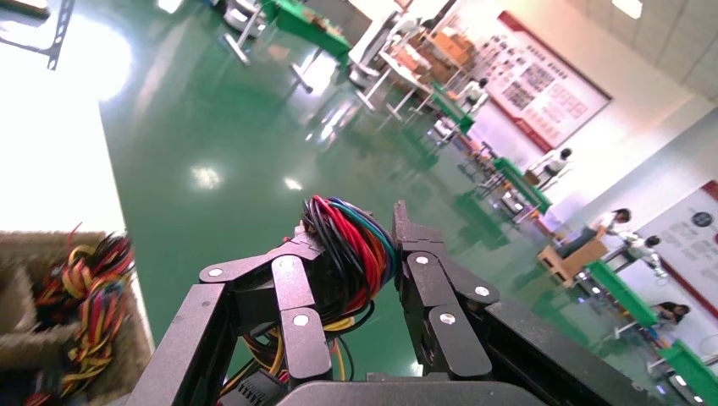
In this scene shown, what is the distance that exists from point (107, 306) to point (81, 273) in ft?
0.143

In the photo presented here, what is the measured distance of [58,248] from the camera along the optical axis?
1.205 feet

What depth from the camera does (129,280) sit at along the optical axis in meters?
0.363

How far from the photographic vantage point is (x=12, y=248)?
0.337 m

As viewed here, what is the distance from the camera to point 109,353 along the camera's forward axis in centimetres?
33.9

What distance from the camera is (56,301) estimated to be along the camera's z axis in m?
0.356

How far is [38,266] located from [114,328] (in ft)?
0.351

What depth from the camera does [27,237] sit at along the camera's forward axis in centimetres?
34.5

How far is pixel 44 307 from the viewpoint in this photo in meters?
0.351

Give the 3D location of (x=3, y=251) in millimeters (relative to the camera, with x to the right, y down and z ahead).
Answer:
(-325, 40, 332)

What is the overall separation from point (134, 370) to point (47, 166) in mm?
552

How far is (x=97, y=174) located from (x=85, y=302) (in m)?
0.511

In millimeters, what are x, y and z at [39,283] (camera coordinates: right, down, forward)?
(-317, 76, 360)

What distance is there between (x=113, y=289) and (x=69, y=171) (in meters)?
0.502

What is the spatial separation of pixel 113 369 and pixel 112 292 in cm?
7.1

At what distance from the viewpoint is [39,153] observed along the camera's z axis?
0.683m

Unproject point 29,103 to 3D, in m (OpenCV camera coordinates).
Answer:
(-0.679, -0.212, 0.748)

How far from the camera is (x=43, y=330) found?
33.0 centimetres
